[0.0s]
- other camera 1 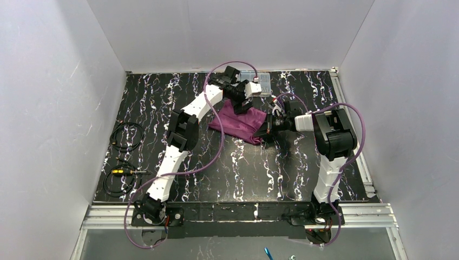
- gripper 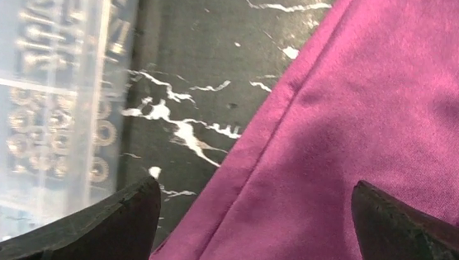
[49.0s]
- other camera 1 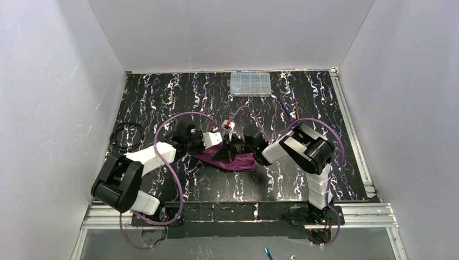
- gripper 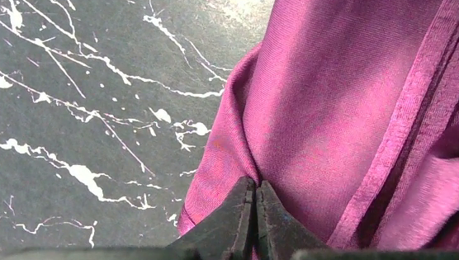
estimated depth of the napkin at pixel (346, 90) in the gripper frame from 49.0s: 13cm
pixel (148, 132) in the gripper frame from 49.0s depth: 19cm
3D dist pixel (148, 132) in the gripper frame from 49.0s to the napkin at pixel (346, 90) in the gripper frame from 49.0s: 10cm
